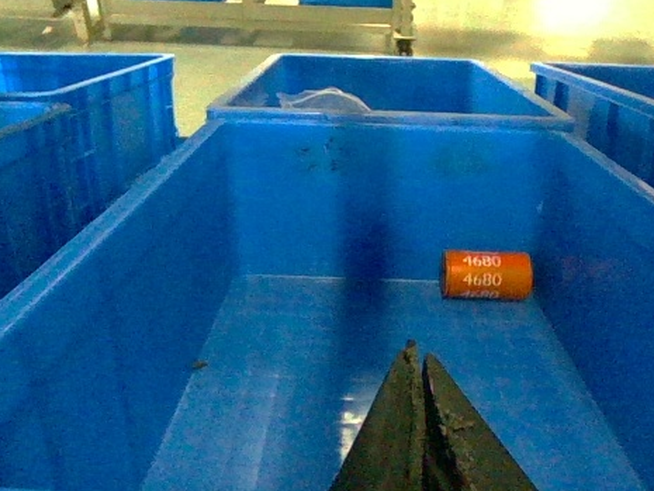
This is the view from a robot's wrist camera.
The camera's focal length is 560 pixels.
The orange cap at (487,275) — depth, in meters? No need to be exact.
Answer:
Around 0.51 m.
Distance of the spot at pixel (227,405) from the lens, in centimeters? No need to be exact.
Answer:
Around 41 cm.
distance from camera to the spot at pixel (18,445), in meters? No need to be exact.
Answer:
Around 0.21 m.
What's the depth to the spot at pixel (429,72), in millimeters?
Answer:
Around 956 mm.
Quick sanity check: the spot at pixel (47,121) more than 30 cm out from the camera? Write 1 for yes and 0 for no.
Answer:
1
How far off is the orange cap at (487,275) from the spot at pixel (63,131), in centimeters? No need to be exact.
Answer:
Around 43 cm.
